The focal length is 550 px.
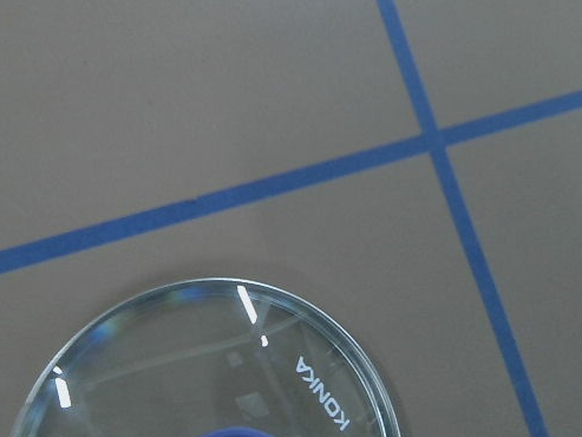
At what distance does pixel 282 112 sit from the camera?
0.282 meters

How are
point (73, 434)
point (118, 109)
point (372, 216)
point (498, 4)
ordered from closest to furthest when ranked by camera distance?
point (73, 434)
point (118, 109)
point (372, 216)
point (498, 4)

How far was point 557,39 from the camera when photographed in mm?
329

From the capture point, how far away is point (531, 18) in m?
0.327

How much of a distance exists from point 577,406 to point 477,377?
0.196 feet

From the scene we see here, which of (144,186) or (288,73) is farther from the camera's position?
(288,73)

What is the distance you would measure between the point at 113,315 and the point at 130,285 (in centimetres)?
1.5

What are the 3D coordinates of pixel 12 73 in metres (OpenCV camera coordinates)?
(-0.133, -0.069, 0.254)

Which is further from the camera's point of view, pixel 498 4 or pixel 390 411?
pixel 498 4

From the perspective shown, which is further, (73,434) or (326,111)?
(326,111)

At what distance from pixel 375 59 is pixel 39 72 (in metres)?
0.173

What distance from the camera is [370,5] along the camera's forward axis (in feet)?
0.994

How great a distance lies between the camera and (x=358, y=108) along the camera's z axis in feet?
0.960

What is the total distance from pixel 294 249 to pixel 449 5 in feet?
0.555

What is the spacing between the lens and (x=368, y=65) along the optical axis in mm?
298

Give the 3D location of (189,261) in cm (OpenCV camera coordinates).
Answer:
(-4.9, 2.1, 26.1)

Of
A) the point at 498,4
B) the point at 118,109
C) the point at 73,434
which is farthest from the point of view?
the point at 498,4

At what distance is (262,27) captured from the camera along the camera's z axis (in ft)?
0.940

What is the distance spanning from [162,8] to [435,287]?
201mm

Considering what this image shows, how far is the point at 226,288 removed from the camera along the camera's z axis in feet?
0.863

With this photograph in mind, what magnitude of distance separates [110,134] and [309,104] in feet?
0.336

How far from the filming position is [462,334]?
28.8cm

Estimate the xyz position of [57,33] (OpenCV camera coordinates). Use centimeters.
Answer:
(-11.5, -9.1, 26.1)
